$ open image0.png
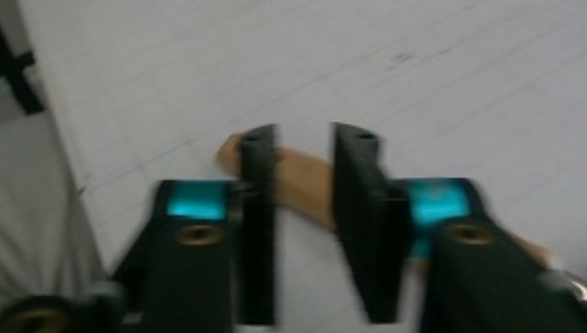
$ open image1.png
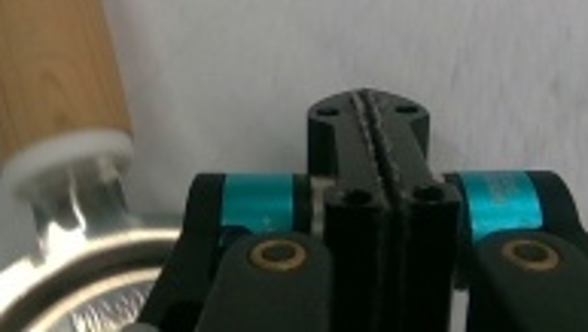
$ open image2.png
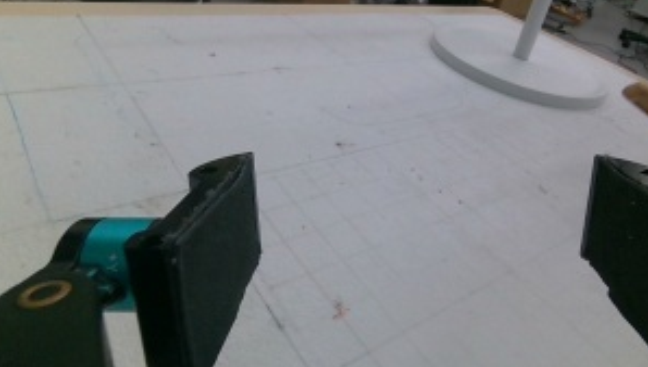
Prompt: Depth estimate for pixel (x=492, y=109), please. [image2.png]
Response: About 0.413 m.

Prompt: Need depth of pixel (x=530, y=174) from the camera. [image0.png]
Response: About 0.178 m.

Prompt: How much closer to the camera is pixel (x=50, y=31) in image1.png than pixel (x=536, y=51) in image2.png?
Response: 0.446 m.

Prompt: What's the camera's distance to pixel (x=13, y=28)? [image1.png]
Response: About 0.105 m.

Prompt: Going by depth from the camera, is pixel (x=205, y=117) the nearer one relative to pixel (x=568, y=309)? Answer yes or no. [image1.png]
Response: No.

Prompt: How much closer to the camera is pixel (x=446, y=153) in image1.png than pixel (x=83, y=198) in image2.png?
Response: 0.131 m.

